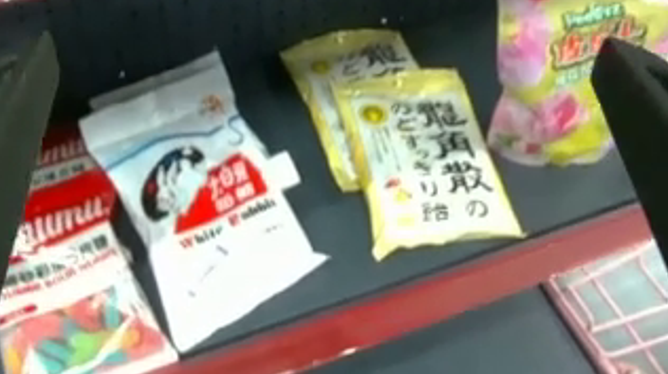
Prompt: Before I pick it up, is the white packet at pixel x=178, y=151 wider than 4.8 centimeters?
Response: Yep

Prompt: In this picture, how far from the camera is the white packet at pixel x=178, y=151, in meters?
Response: 0.601 meters

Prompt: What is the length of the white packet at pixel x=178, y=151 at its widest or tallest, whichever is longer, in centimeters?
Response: 21.2 centimeters

